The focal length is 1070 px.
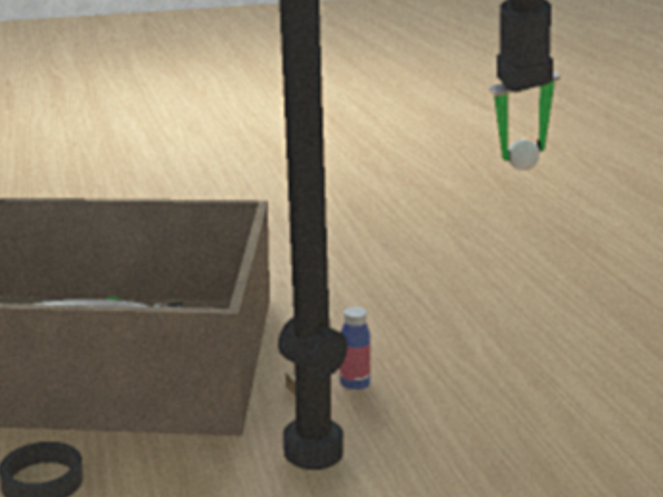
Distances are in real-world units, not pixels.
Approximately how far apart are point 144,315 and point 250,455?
21.3 centimetres

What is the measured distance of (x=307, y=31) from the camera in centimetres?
109.2

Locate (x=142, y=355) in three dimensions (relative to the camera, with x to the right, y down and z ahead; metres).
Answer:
(-0.233, 0.133, 1.318)

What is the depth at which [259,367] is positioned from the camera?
1.52 metres

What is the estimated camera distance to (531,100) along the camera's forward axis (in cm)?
286.6

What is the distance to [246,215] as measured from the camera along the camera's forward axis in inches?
65.24

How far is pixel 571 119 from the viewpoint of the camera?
2692 millimetres

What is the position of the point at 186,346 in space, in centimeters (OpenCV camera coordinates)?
(-17.7, 12.0, 131.0)

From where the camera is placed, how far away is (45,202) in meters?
1.66

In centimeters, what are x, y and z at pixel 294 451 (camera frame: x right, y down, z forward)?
(-4.5, 24.0, 128.4)

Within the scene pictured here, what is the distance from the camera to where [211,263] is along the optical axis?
5.546ft

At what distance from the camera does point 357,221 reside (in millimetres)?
2047

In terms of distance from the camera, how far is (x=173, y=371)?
1.32 meters
